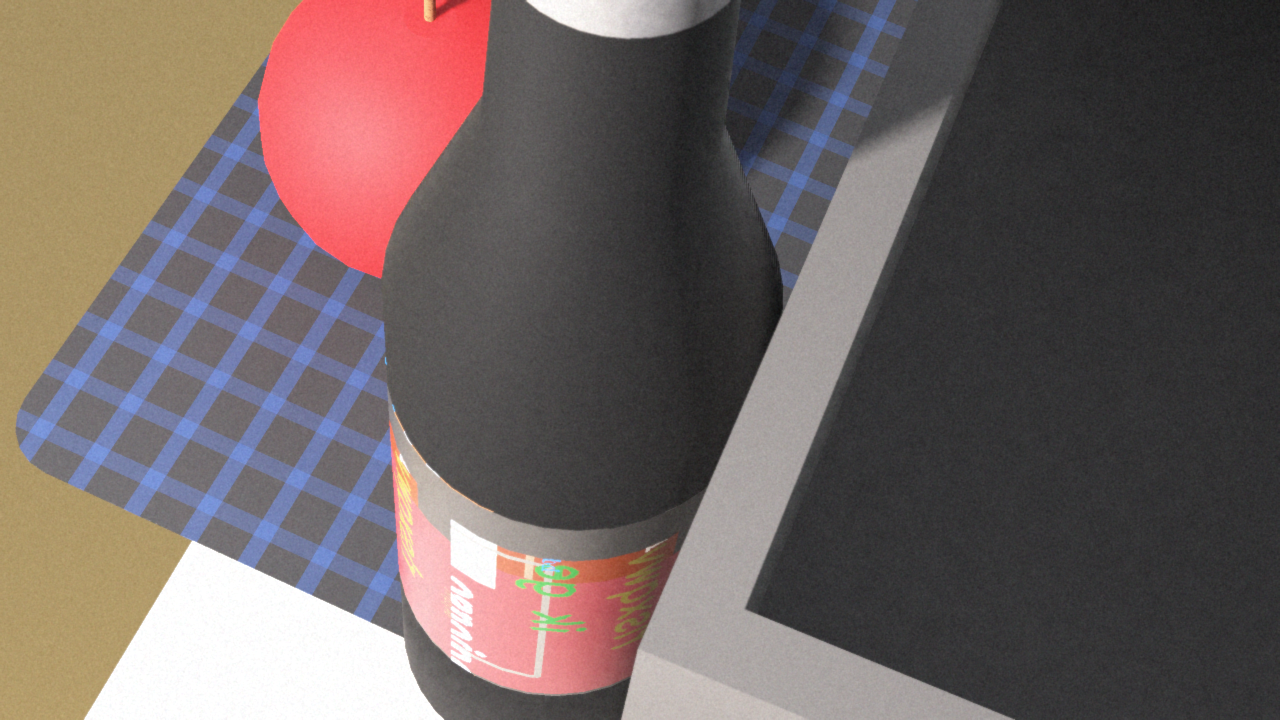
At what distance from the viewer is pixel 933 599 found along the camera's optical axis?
1.346 feet

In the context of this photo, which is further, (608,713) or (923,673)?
(923,673)

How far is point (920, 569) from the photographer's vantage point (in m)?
0.413

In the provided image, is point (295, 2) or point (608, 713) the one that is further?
point (295, 2)

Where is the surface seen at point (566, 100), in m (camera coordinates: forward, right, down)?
(0.221, -0.009, -0.030)

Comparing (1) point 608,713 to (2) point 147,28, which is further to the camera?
(2) point 147,28

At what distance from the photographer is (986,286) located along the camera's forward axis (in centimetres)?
45.1

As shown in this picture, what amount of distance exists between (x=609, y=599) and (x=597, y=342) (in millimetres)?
74

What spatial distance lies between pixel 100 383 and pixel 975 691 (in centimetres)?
20.2

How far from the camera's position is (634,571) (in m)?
0.307

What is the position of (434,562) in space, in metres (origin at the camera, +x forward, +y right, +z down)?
(0.322, -0.035, 0.034)

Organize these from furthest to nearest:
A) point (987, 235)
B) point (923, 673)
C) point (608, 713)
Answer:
point (987, 235)
point (923, 673)
point (608, 713)

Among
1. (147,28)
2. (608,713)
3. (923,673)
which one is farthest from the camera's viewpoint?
(147,28)

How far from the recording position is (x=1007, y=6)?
0.494m

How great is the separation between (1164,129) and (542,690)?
0.756ft

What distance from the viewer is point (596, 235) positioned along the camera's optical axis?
24.2 centimetres

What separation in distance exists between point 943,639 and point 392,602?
0.118 m

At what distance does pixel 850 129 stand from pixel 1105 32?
7.6 cm

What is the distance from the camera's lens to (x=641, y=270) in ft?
0.809

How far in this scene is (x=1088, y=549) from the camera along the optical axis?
0.419m

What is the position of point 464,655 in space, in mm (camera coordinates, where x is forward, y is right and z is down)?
(348, -32, 54)

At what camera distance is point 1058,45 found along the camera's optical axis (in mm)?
489

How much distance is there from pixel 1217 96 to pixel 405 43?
8.60 inches
